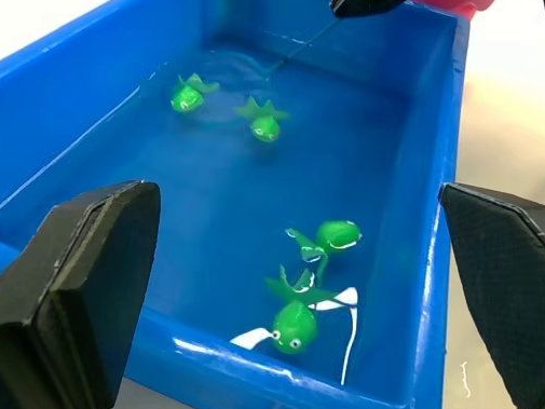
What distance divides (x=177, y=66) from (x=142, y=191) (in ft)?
0.792

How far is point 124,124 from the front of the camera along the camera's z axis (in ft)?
0.839

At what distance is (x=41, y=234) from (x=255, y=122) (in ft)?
0.704

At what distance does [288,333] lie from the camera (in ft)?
0.559

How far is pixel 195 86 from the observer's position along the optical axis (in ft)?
0.946

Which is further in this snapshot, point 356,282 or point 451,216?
point 356,282

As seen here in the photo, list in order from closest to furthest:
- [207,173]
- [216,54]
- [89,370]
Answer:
[89,370], [207,173], [216,54]

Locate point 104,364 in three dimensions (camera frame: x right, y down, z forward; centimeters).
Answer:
(-2.6, 2.5, 6.5)

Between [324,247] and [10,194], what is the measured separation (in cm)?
14.8

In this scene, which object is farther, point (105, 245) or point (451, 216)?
point (451, 216)

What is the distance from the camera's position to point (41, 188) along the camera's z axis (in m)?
0.206

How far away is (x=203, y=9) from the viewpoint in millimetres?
315

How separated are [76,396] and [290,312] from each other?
0.393 ft

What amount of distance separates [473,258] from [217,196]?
0.164 meters

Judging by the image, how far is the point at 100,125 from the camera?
24.4 centimetres

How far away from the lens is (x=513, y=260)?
71 mm

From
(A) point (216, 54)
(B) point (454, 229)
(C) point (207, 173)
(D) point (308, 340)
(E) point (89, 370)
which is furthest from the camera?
(A) point (216, 54)

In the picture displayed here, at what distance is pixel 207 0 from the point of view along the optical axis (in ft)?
1.030

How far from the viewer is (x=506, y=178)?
315mm

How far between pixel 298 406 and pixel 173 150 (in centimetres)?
17.8

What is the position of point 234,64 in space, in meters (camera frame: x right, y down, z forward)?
(-0.029, -0.107, 0.326)

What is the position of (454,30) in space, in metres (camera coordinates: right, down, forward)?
(0.124, -0.118, 0.287)
